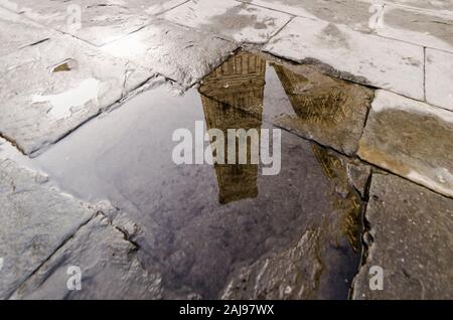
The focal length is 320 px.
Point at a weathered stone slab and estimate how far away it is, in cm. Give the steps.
Pixel: (353, 55)
Edges: (277, 35), (422, 75)
Size in the image = sqrt((422 - 277)^2 + (75 - 35)^2) = 150 px
True size ≈ 62.0 cm
Depth = focal length * true size / size in the image = 320 * 62.0 / 150 = 132.3 cm
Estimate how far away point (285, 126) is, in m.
1.003
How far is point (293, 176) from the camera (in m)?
0.875
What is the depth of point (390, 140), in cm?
96.1
